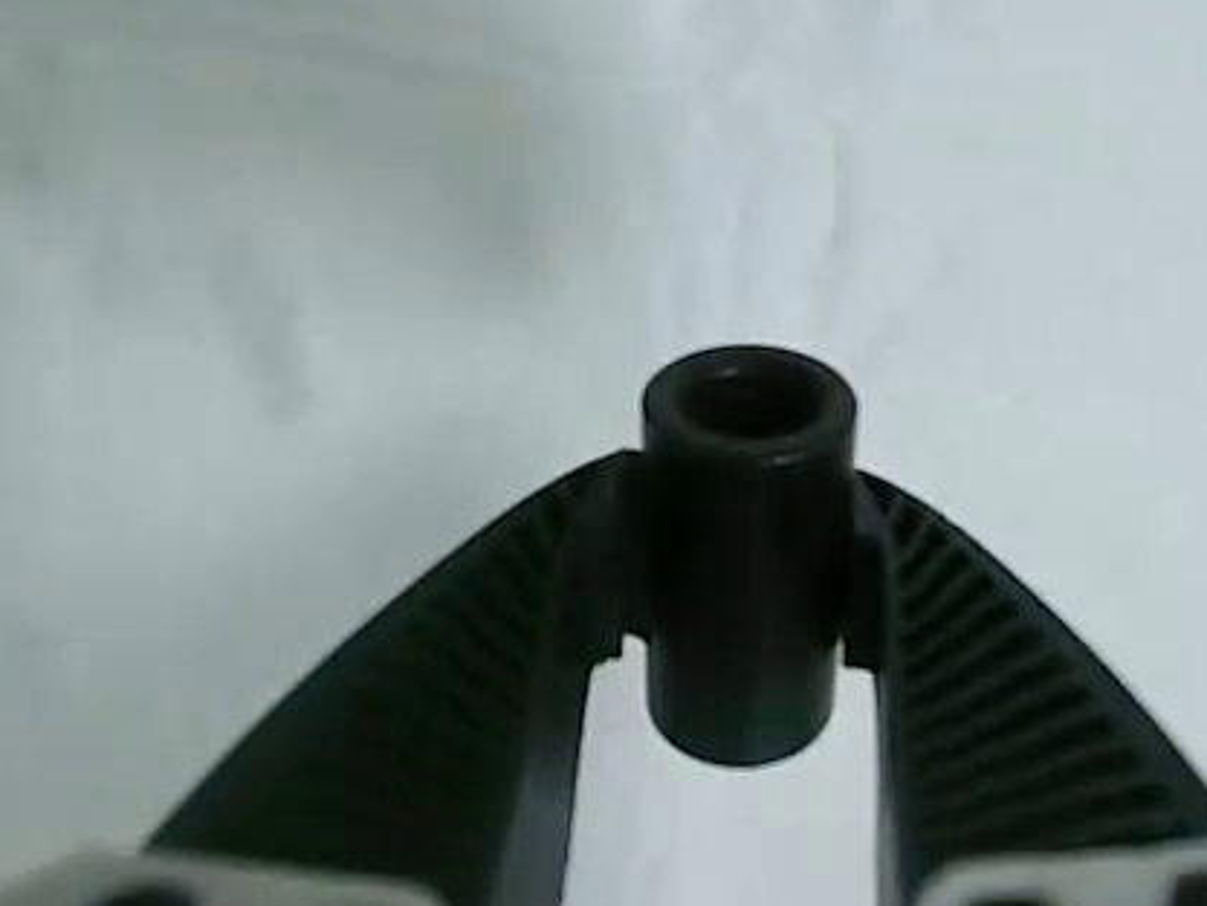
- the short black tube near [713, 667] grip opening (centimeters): 1.9
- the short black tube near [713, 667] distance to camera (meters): 0.127
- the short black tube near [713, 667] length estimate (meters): 0.042
